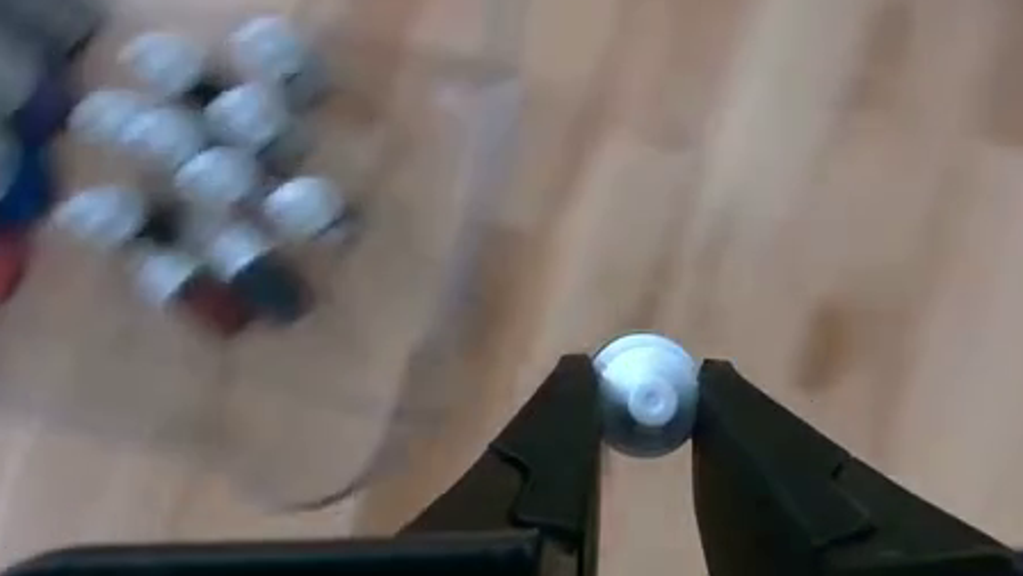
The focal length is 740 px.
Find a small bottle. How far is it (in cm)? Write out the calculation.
Pixel: (263, 280)
Endpoints: (217, 235), (298, 316)
Apparent size = sqrt((298 - 217)**2 + (316 - 235)**2) = 115 px
Physical size ~ 4.6 cm
Depth = focal length * physical size / apparent size = 740 * 4.6 / 115 = 29.6 cm
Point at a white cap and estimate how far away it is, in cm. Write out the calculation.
Pixel: (218, 181)
Endpoints: (216, 149), (216, 206)
Apparent size = 206 - 149 = 57 px
Physical size ~ 2.2 cm
Depth = focal length * physical size / apparent size = 740 * 2.2 / 57 = 28.6 cm
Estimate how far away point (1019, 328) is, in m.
0.29
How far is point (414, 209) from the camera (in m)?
0.30
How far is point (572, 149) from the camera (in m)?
0.30
